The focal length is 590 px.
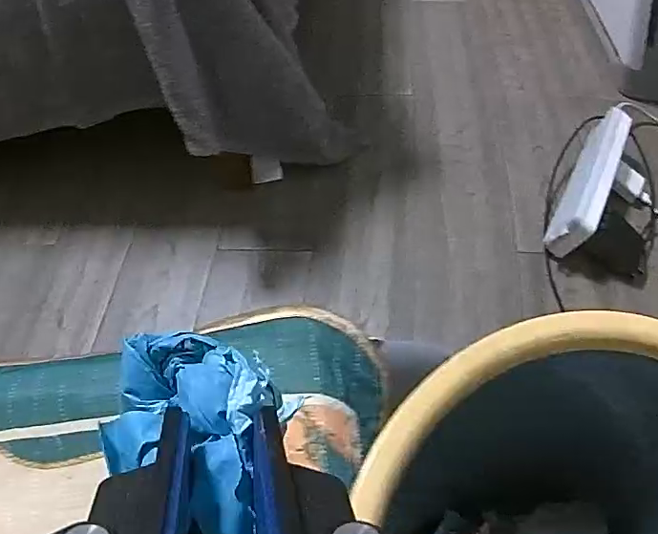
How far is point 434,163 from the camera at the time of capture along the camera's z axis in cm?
75.3

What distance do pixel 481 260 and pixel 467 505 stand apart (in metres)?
0.301

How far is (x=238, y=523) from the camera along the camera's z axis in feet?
0.354

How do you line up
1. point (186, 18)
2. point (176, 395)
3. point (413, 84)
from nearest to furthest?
point (176, 395) → point (186, 18) → point (413, 84)

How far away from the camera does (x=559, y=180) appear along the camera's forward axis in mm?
714

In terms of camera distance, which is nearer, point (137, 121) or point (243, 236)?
point (243, 236)

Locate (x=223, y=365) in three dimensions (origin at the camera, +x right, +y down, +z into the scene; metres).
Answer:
(-0.023, 0.022, 0.130)

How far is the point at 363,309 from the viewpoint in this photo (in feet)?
2.059

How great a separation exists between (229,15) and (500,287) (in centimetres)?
40.2

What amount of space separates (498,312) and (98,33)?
521mm

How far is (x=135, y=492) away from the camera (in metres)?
0.086

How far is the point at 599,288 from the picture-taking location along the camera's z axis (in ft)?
2.002

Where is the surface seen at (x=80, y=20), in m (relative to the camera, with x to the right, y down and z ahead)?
(-0.258, -0.271, 0.554)

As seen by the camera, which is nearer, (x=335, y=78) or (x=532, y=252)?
(x=532, y=252)

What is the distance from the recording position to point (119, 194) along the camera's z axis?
2.569 feet

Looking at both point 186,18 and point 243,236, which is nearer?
point 186,18

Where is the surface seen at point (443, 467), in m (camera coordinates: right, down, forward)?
(0.068, 0.112, 0.316)

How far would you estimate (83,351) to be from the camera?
62.9 cm

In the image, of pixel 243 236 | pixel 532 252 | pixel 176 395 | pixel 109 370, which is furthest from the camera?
pixel 243 236

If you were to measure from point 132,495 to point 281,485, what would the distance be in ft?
0.080

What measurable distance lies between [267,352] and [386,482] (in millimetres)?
110

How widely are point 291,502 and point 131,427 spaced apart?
0.186 ft

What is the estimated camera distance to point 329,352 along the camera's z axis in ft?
1.123
